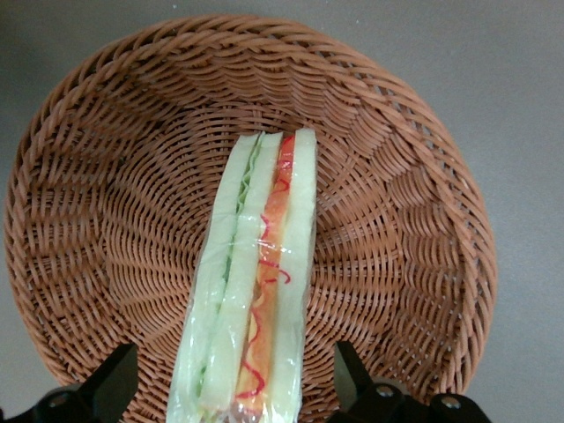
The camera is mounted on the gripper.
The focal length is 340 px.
[INFO] Euclidean distance the surface at (76,360) to the surface at (538,269): 32.2cm
[INFO] sensor-to-sandwich distance: 14.7cm
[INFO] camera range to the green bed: can't see any green bed
[INFO] straight-line distance the surface at (412,402) to the surface at (432,178): 10.3cm
